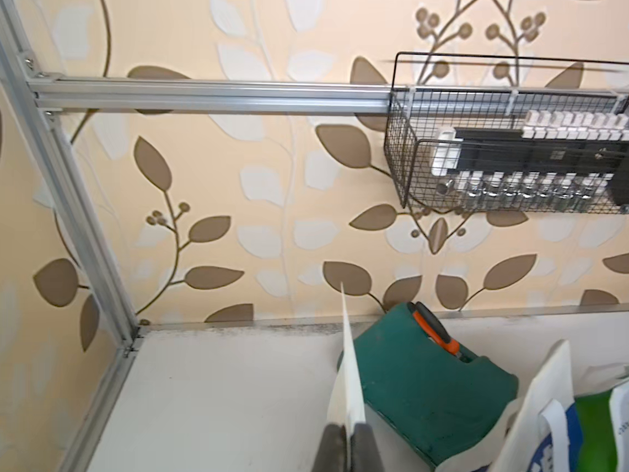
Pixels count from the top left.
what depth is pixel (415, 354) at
Somewhere near 0.604m.
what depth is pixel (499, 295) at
Somewhere near 0.751m.
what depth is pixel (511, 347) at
Somewhere near 0.678m.
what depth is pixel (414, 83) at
Somewhere near 0.526m.
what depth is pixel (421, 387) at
Somewhere near 0.556m.
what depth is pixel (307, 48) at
Somewhere near 0.500m.
